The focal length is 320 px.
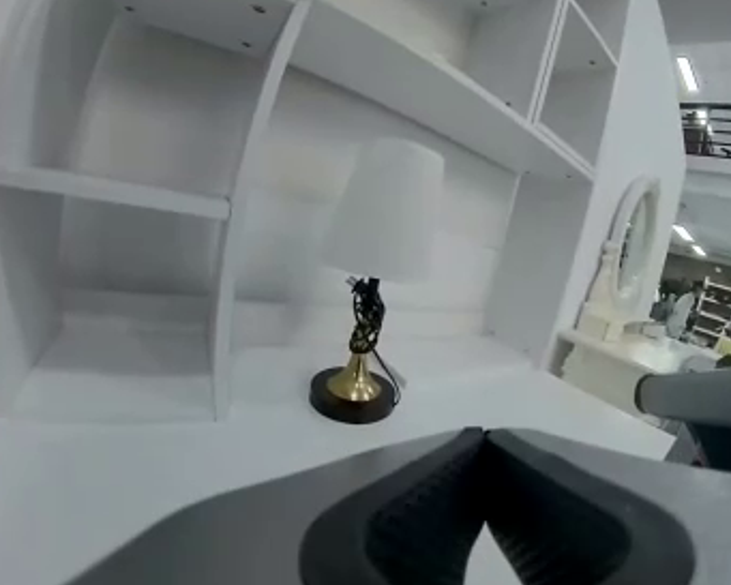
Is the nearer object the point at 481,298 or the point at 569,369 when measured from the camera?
the point at 481,298

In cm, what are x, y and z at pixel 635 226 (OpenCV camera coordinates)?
(147.1, -38.0, 135.1)

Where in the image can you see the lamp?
[374, 290]

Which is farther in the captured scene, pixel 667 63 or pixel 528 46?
pixel 667 63

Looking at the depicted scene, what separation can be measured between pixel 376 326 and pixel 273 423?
18.8 centimetres

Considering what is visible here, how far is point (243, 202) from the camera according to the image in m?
0.35

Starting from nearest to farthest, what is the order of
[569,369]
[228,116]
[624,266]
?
[228,116] → [569,369] → [624,266]

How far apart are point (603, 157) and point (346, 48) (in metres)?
0.63

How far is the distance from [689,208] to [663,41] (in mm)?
3309

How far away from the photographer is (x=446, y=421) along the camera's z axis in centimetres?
47.8

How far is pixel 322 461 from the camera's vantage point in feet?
1.23

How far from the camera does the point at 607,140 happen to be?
1.899 feet

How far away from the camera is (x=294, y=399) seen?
19.26 inches

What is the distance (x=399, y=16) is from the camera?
542 millimetres

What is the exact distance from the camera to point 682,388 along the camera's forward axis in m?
0.12

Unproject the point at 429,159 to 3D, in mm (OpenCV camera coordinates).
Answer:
(75, -171, 393)

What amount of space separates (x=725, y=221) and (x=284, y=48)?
5039 mm

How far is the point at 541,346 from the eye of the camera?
28.70 inches
